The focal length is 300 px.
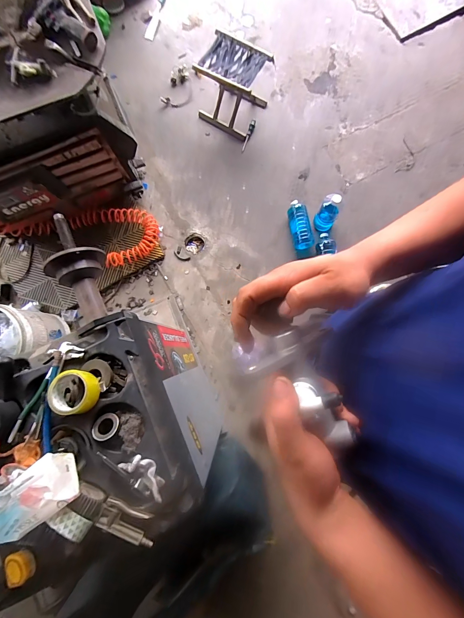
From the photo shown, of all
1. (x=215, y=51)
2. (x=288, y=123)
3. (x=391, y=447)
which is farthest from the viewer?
(x=288, y=123)

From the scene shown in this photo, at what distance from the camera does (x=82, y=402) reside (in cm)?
60.9

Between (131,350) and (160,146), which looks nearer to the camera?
(131,350)

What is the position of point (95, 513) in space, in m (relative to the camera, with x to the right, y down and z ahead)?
(-0.276, 0.413, 0.597)

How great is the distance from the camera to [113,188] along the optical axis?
4.901ft

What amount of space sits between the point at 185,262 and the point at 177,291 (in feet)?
0.481

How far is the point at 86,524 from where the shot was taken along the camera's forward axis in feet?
1.868

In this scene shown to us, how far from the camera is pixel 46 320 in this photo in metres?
1.396

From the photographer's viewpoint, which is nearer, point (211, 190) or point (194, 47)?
point (211, 190)

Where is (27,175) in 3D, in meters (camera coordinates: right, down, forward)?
(-0.869, -0.568, 1.254)

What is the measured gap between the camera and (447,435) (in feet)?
0.730

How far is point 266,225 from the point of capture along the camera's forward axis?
150.2 centimetres

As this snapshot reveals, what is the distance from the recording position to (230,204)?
4.876 feet

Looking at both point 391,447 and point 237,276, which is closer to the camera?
point 391,447

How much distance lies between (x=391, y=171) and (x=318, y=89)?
57.7cm

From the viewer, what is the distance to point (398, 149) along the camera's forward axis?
1.478m

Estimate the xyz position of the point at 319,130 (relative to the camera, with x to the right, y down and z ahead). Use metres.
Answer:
(0.445, -0.910, 1.510)

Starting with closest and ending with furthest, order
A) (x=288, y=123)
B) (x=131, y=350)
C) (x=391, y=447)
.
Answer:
(x=391, y=447), (x=131, y=350), (x=288, y=123)

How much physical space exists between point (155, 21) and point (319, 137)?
1.286 metres

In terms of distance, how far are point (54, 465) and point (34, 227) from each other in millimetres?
1334

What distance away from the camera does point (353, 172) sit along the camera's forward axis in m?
1.472

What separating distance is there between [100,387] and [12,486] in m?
0.216

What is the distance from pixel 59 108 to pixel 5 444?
3.652 ft
